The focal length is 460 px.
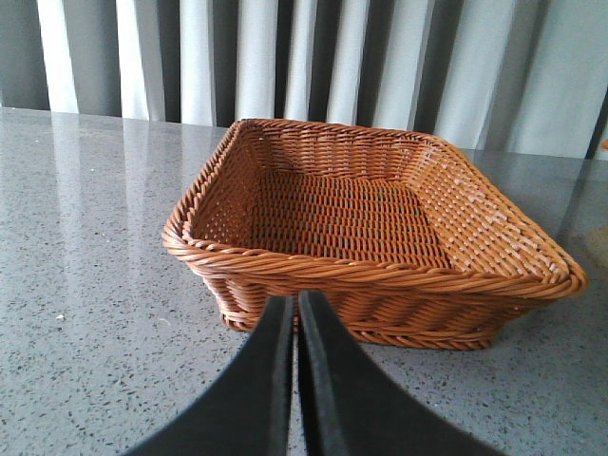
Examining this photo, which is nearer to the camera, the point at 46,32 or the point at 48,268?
the point at 48,268

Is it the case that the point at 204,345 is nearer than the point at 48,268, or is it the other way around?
the point at 204,345

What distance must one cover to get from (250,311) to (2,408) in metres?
0.133

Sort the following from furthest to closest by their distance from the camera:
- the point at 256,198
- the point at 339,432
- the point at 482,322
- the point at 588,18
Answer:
the point at 588,18
the point at 256,198
the point at 482,322
the point at 339,432

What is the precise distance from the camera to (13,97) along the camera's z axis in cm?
76.9

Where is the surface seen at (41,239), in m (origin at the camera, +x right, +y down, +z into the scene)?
(-0.214, 0.027, 0.382)

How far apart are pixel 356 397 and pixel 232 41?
30.35 inches

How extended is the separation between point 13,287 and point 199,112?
1.647 ft

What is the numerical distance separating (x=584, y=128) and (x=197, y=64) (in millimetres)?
626

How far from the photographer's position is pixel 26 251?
1.195 feet

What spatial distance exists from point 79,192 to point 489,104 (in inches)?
23.65

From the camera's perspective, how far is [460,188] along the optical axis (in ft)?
1.403

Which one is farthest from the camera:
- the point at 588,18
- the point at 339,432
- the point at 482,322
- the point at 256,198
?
the point at 588,18

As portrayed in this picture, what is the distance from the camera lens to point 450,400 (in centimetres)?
25.3

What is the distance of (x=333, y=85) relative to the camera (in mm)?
756

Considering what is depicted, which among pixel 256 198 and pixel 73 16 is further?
pixel 73 16

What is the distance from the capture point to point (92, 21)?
728 millimetres

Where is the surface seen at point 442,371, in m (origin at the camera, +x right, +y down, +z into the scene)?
(0.080, 0.096, 0.272)

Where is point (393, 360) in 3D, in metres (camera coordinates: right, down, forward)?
(0.053, 0.092, 0.279)

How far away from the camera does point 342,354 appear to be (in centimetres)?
8.1

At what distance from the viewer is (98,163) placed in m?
0.560

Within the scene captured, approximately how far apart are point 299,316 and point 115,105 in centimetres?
78.7

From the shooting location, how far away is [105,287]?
1.072 ft
